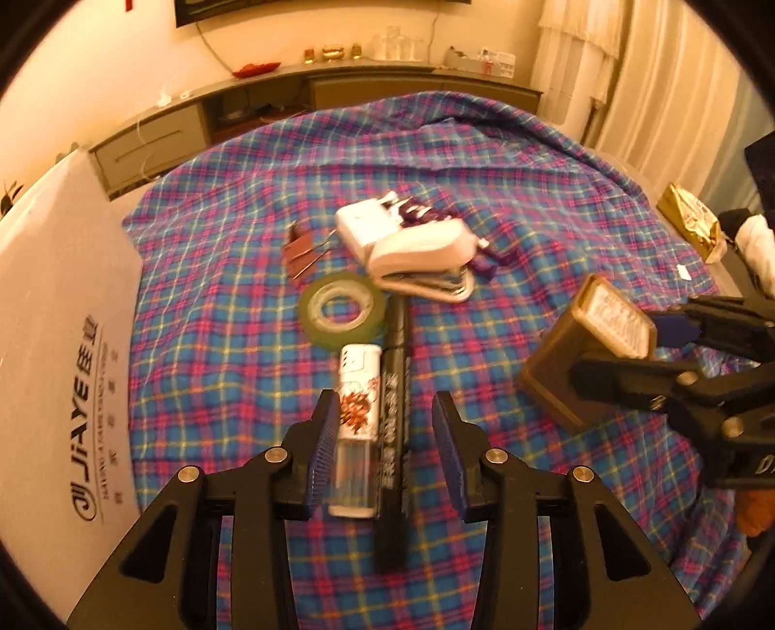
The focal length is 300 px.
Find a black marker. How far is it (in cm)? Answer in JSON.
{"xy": [394, 510], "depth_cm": 10.1}
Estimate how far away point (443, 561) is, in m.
0.10
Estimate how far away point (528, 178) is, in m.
0.25
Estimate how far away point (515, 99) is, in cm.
108.5
